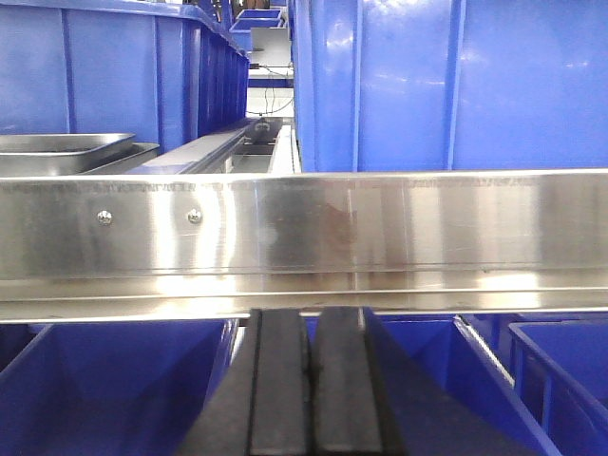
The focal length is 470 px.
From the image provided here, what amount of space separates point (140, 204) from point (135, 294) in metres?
0.063

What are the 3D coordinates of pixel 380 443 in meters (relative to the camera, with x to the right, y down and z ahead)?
(0.012, 0.035, 0.071)

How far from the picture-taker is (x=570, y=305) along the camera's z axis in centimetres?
31.0

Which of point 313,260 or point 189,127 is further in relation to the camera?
point 189,127

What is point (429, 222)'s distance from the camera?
306 mm

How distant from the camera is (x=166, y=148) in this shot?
552mm

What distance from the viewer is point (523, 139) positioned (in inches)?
12.77

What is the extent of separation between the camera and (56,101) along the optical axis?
521 mm

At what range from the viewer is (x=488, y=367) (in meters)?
0.794

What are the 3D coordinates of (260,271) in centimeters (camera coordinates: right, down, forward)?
(-2.8, 3.9, 30.8)

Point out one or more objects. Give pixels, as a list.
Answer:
- silver trays (66, 147)
- steel band (304, 237)

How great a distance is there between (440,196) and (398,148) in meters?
0.046

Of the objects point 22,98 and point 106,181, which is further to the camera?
point 22,98

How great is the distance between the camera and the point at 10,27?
0.494 meters

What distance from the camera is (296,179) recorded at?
295 mm

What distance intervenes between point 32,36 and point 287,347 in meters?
0.539

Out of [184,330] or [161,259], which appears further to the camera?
[184,330]

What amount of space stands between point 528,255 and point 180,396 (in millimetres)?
772
